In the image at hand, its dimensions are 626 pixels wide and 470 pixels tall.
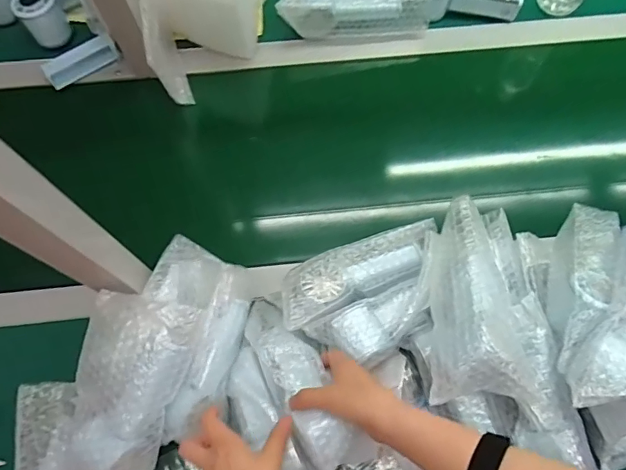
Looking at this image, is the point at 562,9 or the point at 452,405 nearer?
the point at 452,405

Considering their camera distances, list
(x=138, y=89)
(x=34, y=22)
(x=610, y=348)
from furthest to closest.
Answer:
(x=138, y=89), (x=34, y=22), (x=610, y=348)

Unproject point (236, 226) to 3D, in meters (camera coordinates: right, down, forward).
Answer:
(-0.144, -0.014, 0.915)

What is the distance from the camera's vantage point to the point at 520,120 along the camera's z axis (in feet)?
4.244

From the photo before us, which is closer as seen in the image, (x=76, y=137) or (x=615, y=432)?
(x=615, y=432)

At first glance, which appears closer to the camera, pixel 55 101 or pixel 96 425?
pixel 96 425

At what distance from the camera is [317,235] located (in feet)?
2.131

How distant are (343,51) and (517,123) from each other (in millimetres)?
782

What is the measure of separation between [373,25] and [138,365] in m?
0.551

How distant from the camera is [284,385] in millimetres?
481

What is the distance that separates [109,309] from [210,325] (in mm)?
100

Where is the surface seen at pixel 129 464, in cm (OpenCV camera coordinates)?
(-17.2, 21.7, 44.4)

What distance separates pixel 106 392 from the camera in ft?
1.453

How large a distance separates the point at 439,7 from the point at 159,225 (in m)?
0.571

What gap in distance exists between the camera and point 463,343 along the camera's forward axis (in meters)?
0.427

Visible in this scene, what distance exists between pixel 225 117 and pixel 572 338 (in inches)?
24.44

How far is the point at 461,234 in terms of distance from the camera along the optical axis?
1.589 feet

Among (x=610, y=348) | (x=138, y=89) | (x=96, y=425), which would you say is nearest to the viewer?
(x=610, y=348)

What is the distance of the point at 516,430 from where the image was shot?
0.466m

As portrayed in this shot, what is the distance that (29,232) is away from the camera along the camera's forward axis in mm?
364

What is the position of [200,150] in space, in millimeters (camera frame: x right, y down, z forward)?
(-195, -145, 849)

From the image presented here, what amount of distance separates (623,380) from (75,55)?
75.8 cm

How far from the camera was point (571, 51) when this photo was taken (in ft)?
3.510
